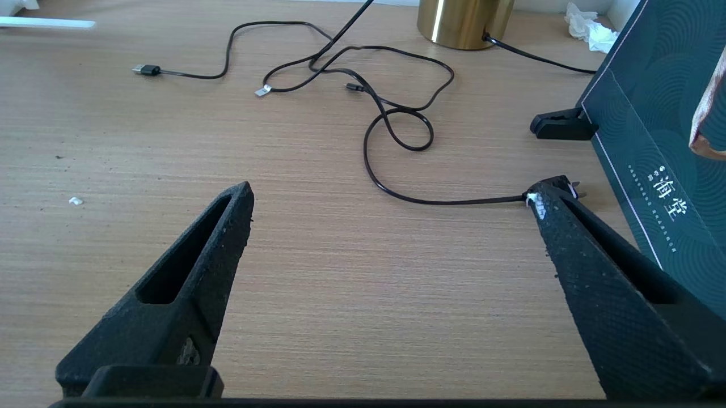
**Is it the case that the spot at pixel column 395, row 341 is closer to the camera than the spot at pixel column 374, row 217?**
Yes.

**what depth is the tabletop @ column 318, row 226 at**
Looks like 30.7 centimetres.

**Does the spot at pixel column 102, row 341 appear closer to the camera than the spot at pixel column 17, row 59 in this picture?**
Yes.

**Say whether the spot at pixel column 232, row 55 sits closer to the lens than the spot at pixel column 224, row 114 does.**
No.

**From where this photo was taken, how far away is the spot at pixel column 498, row 280?**
Somewhere near 28.6 centimetres.

**I want to know how far the tabletop @ column 318, row 226 is from the spot at pixel column 224, row 114.**
The distance is about 17.5 centimetres.

